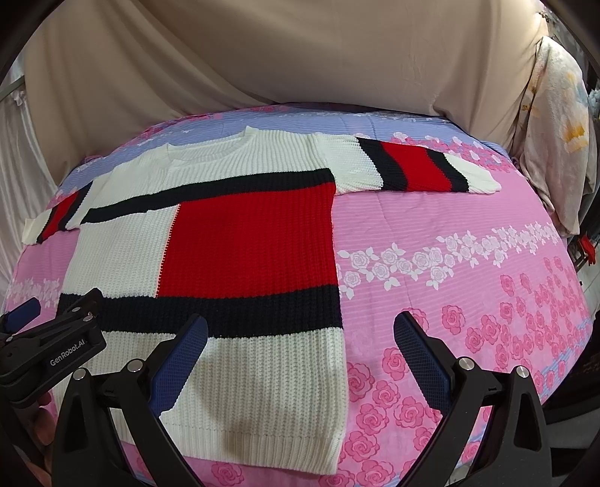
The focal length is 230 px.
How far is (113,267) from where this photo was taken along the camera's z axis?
25.2 cm

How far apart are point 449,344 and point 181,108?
2.722 ft

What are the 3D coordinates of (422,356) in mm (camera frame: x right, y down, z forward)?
(51, 44, 80)

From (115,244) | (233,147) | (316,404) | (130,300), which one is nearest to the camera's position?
(316,404)

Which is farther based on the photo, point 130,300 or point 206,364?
point 130,300

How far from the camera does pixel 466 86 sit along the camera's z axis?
1.280ft

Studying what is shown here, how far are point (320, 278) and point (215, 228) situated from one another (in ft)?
0.505

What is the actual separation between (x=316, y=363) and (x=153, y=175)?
428 mm

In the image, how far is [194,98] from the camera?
511mm

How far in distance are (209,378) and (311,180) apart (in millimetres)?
298

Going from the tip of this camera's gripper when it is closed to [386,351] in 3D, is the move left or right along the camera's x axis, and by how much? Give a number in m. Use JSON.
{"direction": "right", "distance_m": 0.087}

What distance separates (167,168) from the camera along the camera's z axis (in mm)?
379

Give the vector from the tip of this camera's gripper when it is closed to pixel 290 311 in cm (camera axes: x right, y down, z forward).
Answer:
(-1.2, 2.5, 10.4)

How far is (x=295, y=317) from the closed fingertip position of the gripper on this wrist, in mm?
105

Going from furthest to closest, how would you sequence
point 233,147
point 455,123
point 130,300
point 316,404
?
point 455,123
point 233,147
point 130,300
point 316,404

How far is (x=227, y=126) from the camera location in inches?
18.82

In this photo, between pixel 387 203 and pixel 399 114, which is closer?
pixel 387 203

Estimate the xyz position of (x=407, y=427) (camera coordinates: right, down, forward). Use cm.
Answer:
(10.7, 17.6, 16.5)

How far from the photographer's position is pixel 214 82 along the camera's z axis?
0.470 metres

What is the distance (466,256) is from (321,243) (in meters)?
0.219

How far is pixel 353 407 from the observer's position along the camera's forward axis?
0.183 m

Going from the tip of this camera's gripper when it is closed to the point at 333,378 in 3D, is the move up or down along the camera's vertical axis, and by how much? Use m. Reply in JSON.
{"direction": "down", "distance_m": 0.081}

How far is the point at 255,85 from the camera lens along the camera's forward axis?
1.628 ft

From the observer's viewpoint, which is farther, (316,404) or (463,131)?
(463,131)

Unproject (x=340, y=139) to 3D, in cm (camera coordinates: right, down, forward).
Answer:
(7.9, -22.6, 42.5)

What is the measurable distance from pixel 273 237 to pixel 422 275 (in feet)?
0.636

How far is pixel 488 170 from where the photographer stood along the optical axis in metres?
0.425
